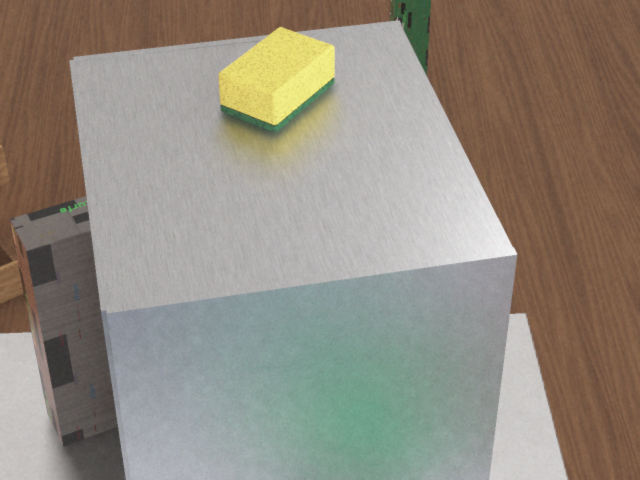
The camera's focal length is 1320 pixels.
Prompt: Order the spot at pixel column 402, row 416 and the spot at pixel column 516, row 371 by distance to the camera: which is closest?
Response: spot at pixel column 402, row 416

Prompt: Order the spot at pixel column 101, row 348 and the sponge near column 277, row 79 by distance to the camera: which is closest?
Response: sponge near column 277, row 79

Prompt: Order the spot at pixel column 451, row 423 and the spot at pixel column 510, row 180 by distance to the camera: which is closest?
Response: spot at pixel column 451, row 423

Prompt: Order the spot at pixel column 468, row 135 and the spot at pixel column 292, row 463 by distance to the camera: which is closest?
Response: spot at pixel column 292, row 463

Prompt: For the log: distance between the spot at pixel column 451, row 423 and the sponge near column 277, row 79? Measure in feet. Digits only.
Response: 1.0

